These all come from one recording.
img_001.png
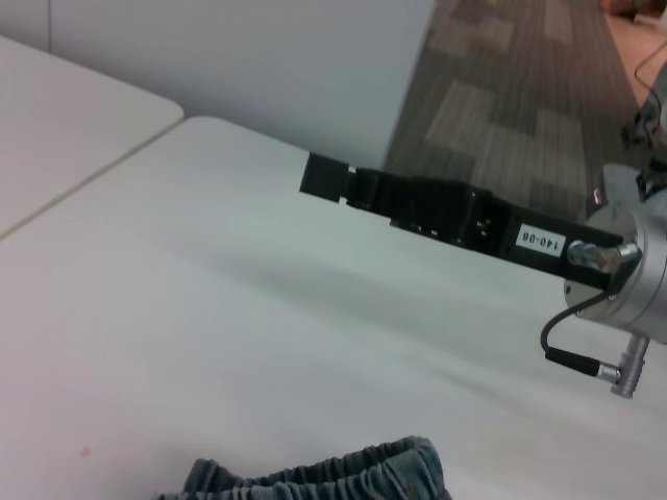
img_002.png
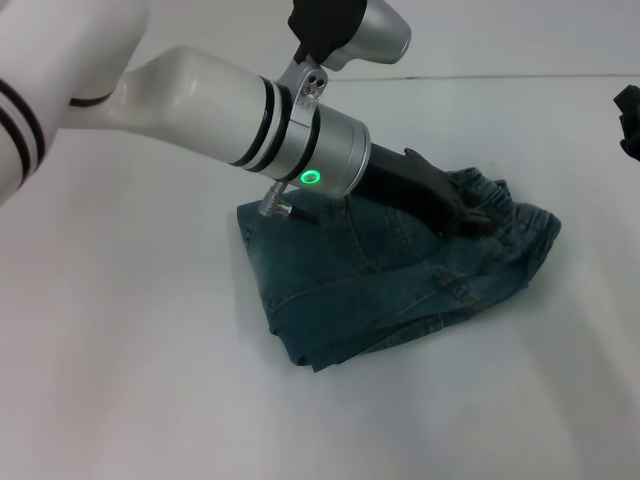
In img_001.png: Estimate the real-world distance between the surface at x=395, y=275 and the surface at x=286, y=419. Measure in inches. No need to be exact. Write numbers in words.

seven inches

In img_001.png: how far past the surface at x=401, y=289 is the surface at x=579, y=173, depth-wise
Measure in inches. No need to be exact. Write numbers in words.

seventy-five inches

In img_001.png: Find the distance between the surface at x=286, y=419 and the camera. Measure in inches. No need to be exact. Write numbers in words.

fourteen inches

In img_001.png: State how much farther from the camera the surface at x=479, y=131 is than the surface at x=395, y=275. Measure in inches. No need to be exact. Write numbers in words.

seventy-nine inches

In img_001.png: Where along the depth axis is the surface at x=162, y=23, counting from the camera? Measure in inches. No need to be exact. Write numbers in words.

twenty-six inches

